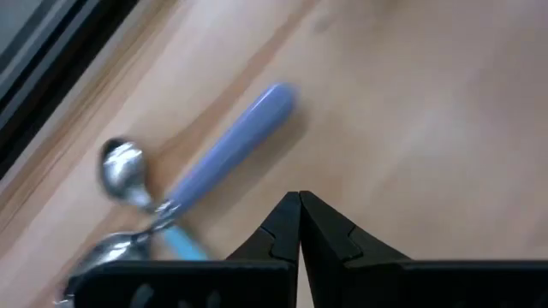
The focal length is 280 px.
(1) Give me the range from the camera to pixel 408,91. A rough figure will do.
Solution: 14 cm.
(2) Give the depth of pixel 139,248 relative to the camera. A rough figure will do.
Solution: 15 cm.
(3) For this photo, is pixel 503,220 or pixel 91,82 closer to the camera?
Solution: Pixel 503,220.
(4) How far is it from pixel 467,121 over to pixel 503,220? A rough figure will do.
Solution: 5 cm.
(5) How much distance separates the camera from pixel 465,85? A rough figure will do.
Solution: 13 cm.
